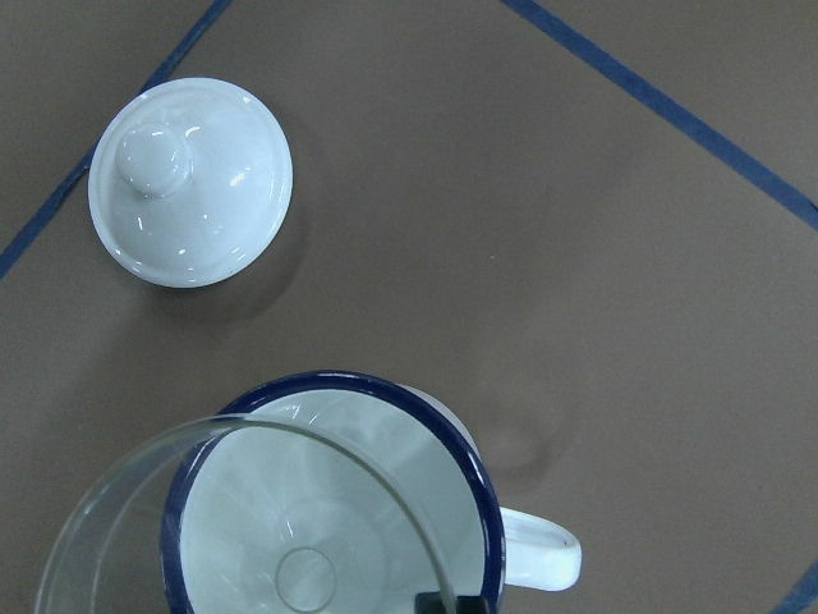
Width-wise, the round white lid comes in at 4 inches.
